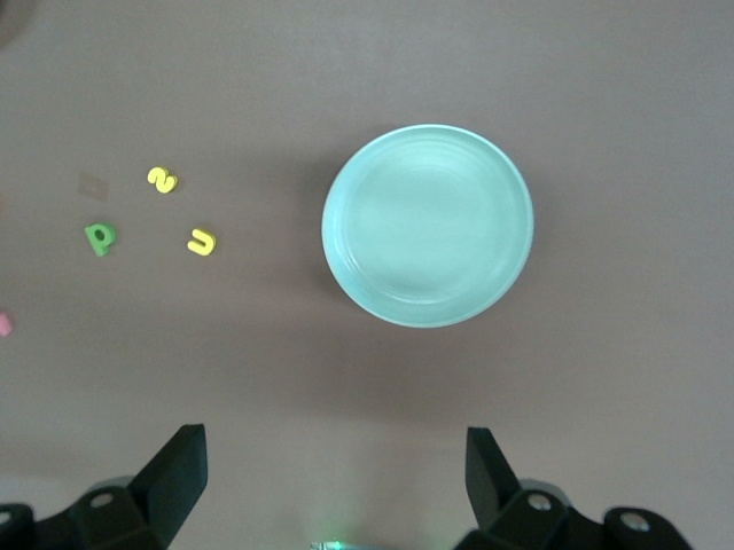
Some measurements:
Forward distance along the tool axis, fingertips to the blue plate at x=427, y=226, in centimetres? Tell me briefly.
=> 28.9cm from the fingertips.
How far does the blue plate sit to either side of the jaws, in centimetres? Tell me briefly.
=> I'd say 7.1cm to the right.
